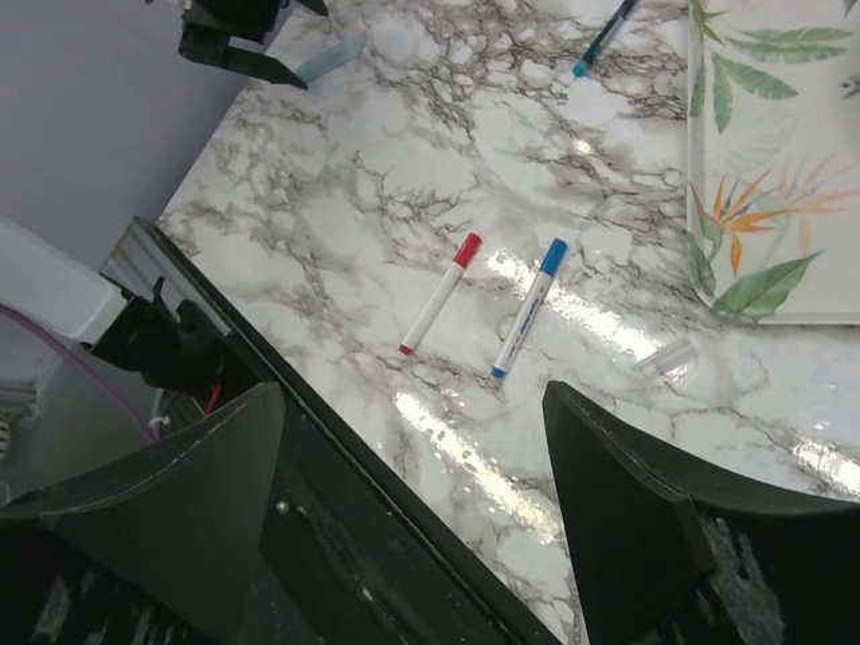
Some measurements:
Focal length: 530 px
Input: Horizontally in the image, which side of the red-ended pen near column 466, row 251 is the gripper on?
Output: left
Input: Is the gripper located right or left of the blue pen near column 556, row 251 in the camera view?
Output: left
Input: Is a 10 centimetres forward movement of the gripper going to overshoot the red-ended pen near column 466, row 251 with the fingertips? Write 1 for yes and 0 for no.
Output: 0
